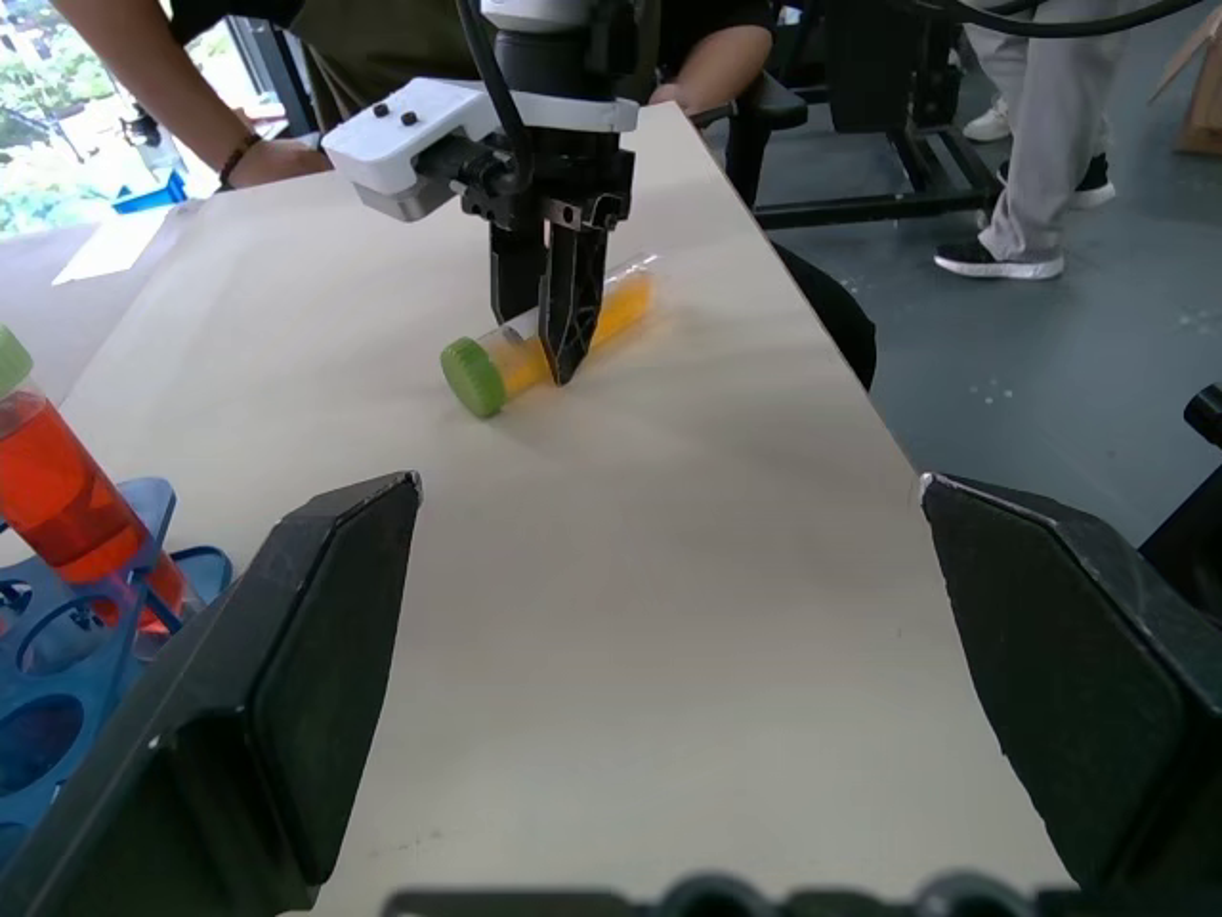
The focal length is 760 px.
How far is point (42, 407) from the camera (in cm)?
21.2
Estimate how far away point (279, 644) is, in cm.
6.2
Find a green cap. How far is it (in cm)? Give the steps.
Location: (468, 367)
Opposite edges: (452, 345), (496, 412)
Size in the image = √((496 − 452)² + (412 − 345)²) = 80 px
Physical size ≈ 3.6 cm
Distance = focal length × physical size ÷ size in the image = 760 × 3.6 ÷ 80 = 34.2 cm
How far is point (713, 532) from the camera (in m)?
0.274
